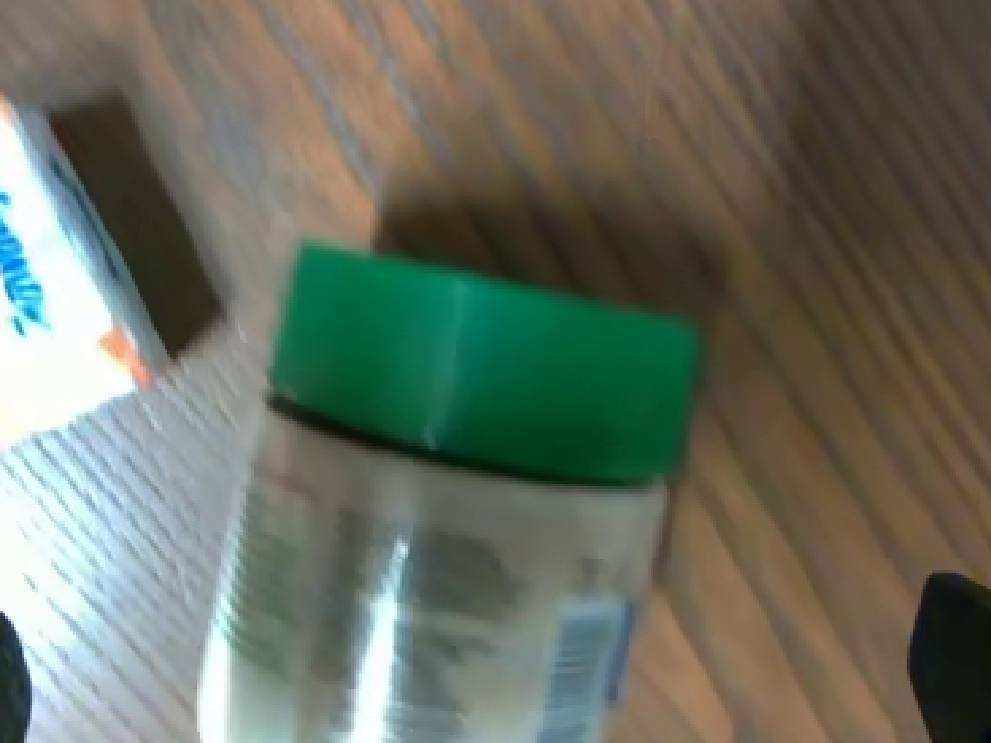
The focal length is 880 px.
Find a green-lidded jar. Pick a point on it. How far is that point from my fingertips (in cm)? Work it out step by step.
Where the fingertips would meet: pixel (446, 672), depth ≈ 9.5 cm
Green-lidded jar: pixel (457, 382), depth ≈ 11.9 cm
Forward = object depth - fingertip depth = 11.9 - 9.5 = 2.4 cm
Right of the fingertips ≈ 0.1 cm
Down from the fingertips ≈ -3.0 cm
Straight-line distance = √(forward² + right² + down²) = √(2.4² + 0.1² + (-3.0)²) = 3.8 cm
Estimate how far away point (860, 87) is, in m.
0.18
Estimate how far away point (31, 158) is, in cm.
14.1
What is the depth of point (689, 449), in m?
0.19
